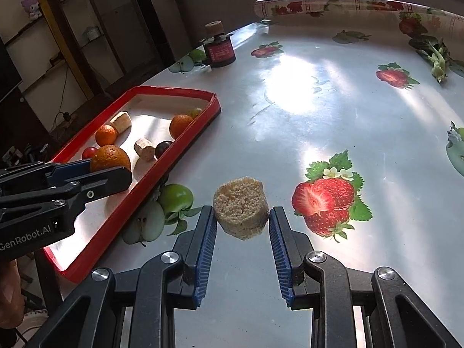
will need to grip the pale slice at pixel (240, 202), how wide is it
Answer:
2.5 cm
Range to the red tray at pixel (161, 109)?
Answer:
37.4 cm
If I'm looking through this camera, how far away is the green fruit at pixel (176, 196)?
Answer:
24.3 cm
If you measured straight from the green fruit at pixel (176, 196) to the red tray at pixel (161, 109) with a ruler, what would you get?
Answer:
18.9 cm
